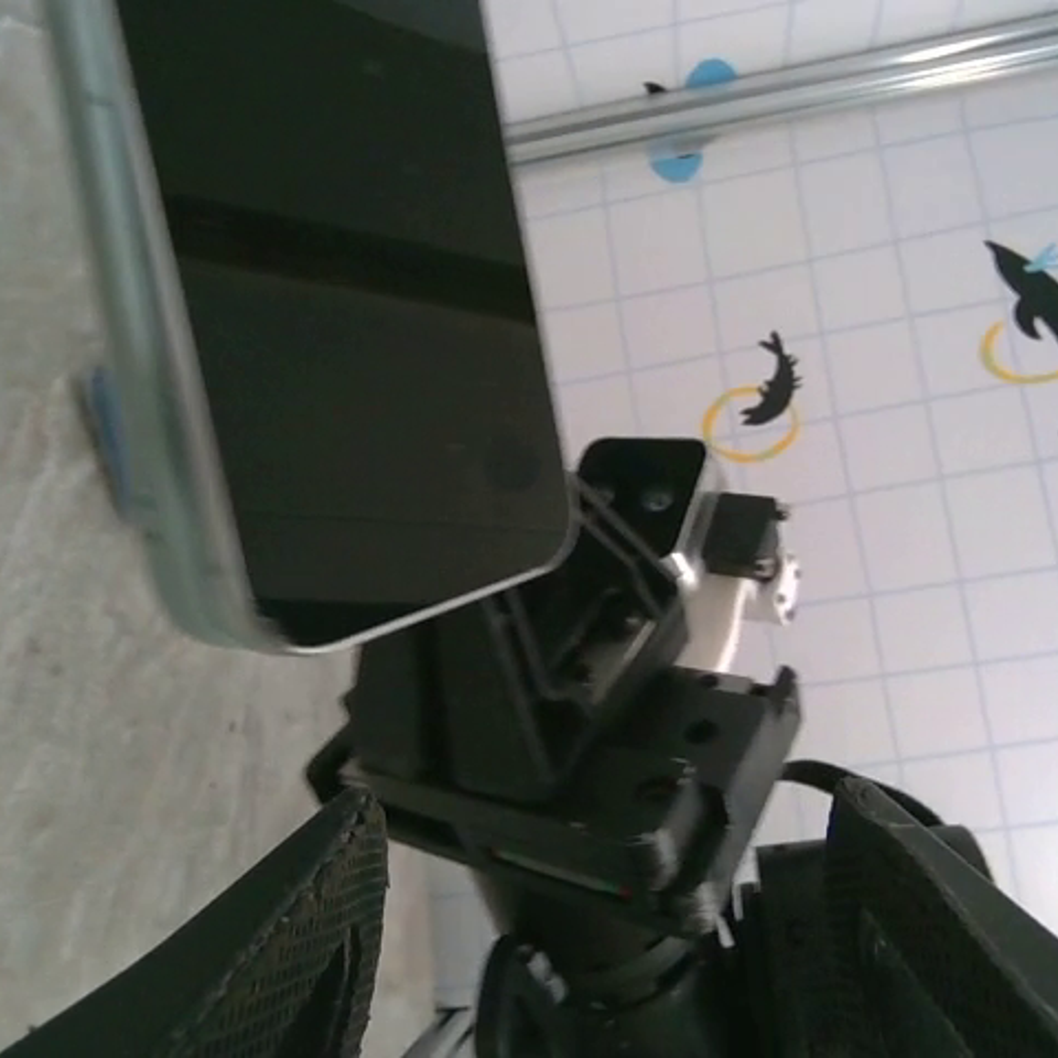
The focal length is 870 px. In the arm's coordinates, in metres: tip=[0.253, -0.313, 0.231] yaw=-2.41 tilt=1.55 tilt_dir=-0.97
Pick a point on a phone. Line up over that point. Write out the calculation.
Phone: pixel (325, 353)
Where the gripper would land: left of the picture
Gap right in the picture ≈ -0.040 m, after correcting for the viewing angle (in raw pixels, the point is right of the landing spot)
Gap up in the picture ≈ 0.055 m
Picture right, in the arm's axes = (cos(yaw), sin(yaw)) = (cos(-2.41), sin(-2.41)) = (-0.744, -0.668)
Picture up, in the arm's axes = (-sin(yaw), cos(yaw)) = (0.668, -0.744)
Move = gap right × picture right + gap up × picture up = -0.040 × (-0.744, -0.668) + 0.055 × (0.668, -0.744) = (0.067, -0.014) m
Goal = tip + move = (0.253, -0.313) + (0.067, -0.014) = (0.320, -0.327) m
Distance to move = √(0.067² + (-0.014)²) = 0.068 m
Lined up before the move (within 0.02 m)? 0.068 ≥ 0.02, so no
